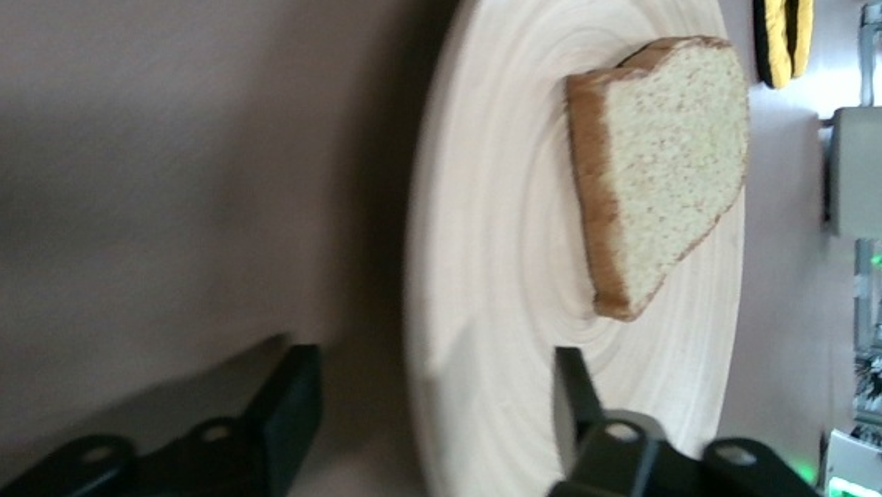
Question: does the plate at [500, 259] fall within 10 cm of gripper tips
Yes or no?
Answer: yes

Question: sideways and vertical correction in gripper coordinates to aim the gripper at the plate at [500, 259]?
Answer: right by 2.0 cm; up by 2.6 cm

